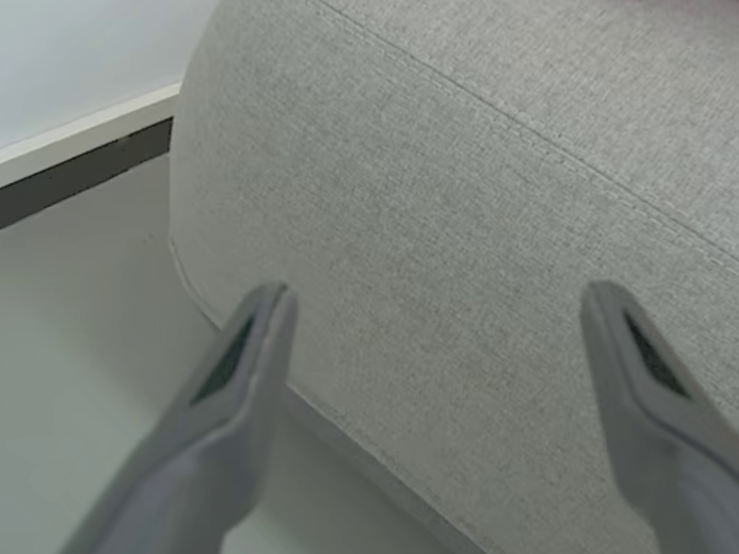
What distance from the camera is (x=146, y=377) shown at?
1.819 feet

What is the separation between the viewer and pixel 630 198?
27.8 centimetres

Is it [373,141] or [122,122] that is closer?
[373,141]

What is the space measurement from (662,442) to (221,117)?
0.331 m

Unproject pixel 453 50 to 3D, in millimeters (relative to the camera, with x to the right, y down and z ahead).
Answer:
(38, -101, 310)

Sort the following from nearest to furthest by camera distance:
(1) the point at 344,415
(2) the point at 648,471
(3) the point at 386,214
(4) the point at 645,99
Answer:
(2) the point at 648,471 < (4) the point at 645,99 < (3) the point at 386,214 < (1) the point at 344,415

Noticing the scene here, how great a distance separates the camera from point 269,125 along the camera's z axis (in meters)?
0.351

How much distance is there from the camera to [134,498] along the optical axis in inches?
2.90

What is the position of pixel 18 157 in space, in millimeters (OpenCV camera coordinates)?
(-280, -96, 585)

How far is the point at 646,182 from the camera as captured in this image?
278 millimetres

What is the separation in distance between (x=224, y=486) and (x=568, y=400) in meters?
0.243

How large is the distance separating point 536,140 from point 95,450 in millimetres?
380

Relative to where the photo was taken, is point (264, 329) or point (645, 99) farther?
point (645, 99)

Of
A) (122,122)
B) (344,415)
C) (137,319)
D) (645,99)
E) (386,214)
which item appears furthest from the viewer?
(122,122)

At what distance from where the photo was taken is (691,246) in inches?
10.56

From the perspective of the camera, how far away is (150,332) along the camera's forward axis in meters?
0.581

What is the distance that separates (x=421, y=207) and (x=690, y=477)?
24.6 centimetres

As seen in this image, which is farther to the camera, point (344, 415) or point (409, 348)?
point (344, 415)

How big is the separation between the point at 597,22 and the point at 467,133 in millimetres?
85

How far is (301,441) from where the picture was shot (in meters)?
0.545

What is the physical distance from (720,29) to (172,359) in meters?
0.443

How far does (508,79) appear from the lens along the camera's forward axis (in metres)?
0.301

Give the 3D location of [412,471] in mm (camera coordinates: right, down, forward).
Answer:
(25, 109, 403)
